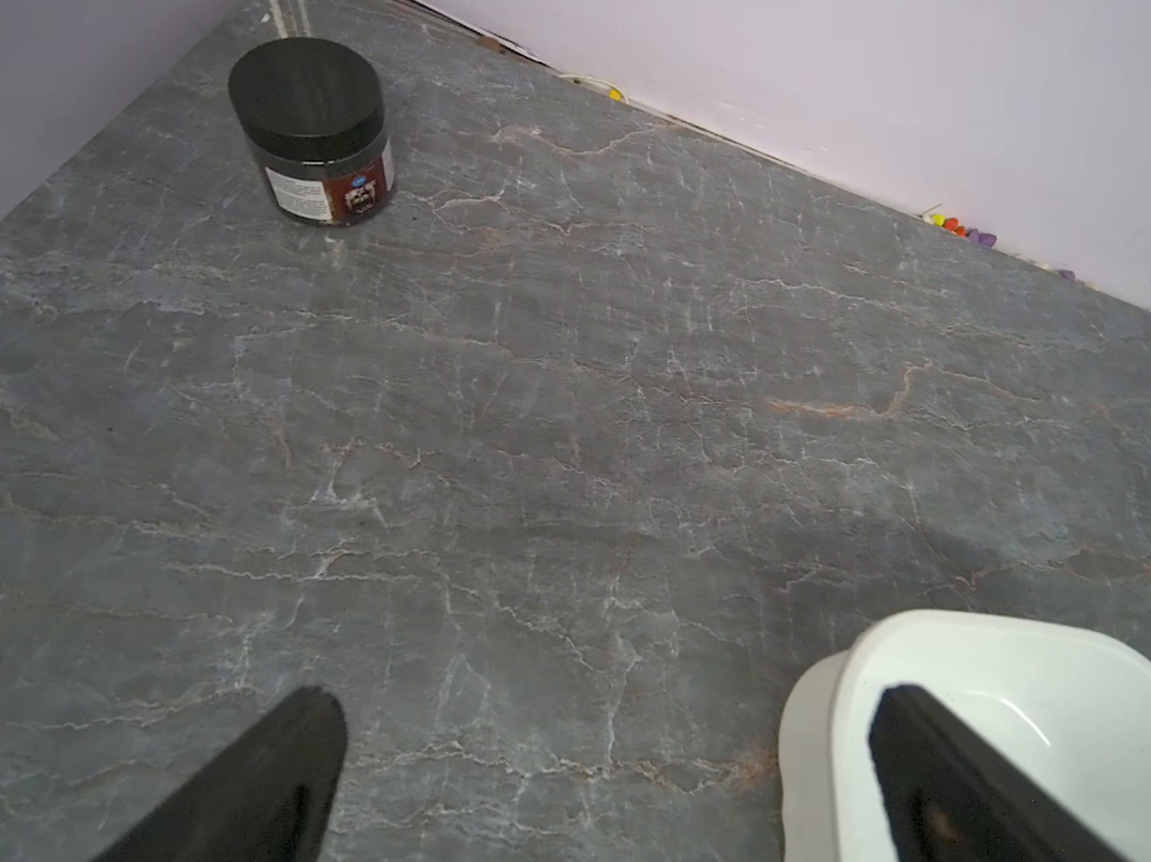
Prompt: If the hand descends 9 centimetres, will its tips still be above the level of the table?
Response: Yes

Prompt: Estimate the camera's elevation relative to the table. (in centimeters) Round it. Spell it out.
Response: Twenty-six centimetres

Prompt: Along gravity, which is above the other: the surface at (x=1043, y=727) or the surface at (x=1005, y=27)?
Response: The surface at (x=1005, y=27)

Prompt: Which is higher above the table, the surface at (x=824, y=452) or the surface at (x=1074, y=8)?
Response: The surface at (x=1074, y=8)

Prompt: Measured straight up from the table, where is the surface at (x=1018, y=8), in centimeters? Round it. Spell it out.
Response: Twelve centimetres

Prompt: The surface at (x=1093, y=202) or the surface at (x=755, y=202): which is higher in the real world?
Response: The surface at (x=1093, y=202)

